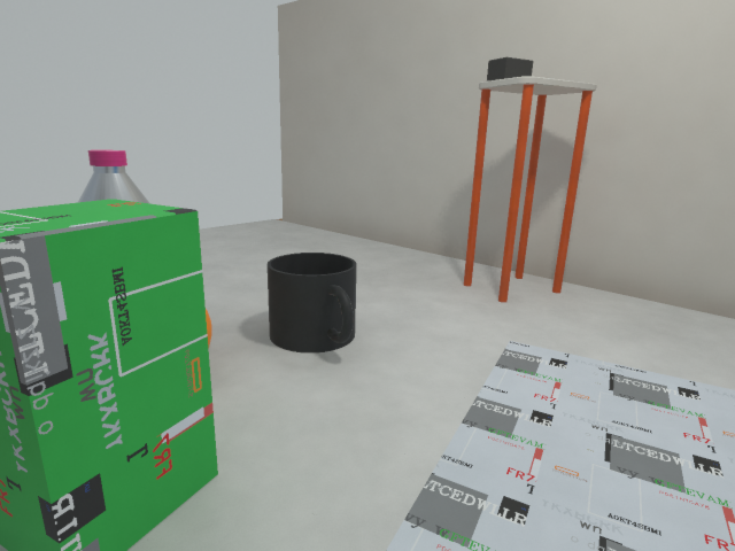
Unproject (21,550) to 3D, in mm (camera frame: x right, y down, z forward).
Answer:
(-165, 131, 219)

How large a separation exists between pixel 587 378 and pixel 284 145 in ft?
2.988

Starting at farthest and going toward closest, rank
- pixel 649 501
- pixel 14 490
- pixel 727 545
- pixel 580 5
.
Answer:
pixel 580 5 > pixel 649 501 > pixel 727 545 > pixel 14 490

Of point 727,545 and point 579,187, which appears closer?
point 727,545

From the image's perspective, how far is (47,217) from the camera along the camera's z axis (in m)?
0.202

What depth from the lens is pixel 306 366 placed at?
1.373ft

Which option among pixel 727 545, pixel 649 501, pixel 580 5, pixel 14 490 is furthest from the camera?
pixel 580 5

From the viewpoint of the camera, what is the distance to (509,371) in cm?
42.1

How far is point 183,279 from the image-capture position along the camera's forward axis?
23.4cm

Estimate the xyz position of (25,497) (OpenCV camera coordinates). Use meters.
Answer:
(-0.149, 0.097, 0.201)

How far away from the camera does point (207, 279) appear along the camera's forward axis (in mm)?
659

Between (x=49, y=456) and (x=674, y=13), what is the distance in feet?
2.492

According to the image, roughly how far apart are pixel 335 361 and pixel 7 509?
0.259 m

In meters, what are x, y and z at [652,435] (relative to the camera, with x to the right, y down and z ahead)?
(0.207, 0.116, 0.334)

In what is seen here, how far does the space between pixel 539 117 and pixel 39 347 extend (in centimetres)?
63.9

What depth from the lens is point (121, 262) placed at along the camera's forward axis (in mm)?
202

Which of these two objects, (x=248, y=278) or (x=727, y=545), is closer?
(x=727, y=545)

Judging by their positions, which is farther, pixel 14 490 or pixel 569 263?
pixel 569 263

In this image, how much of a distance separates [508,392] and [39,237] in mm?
341

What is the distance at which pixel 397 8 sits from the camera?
83.6cm

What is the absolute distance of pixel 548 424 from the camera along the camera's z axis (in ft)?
1.127

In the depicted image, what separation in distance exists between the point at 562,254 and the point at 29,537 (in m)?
0.612

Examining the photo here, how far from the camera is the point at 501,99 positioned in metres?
0.743
